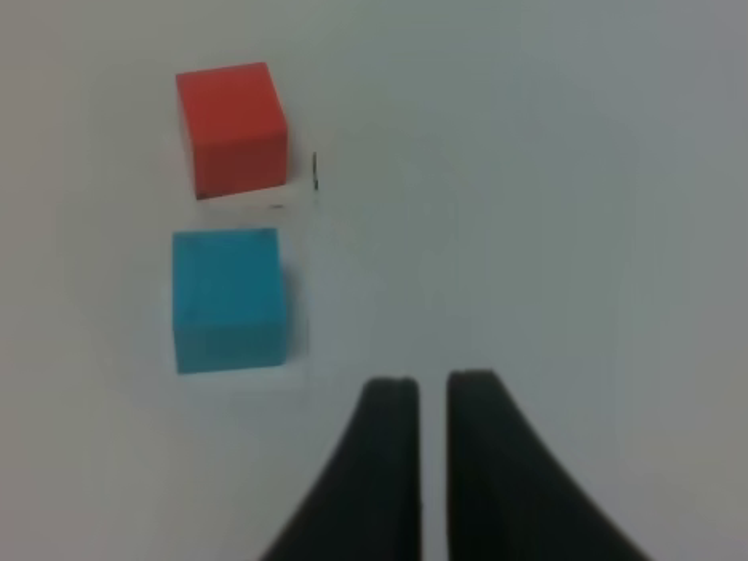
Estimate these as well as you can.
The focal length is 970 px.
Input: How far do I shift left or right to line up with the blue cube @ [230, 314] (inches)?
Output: 2.2 in to the left
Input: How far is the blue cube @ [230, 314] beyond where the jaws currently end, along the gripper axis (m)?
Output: 0.211 m
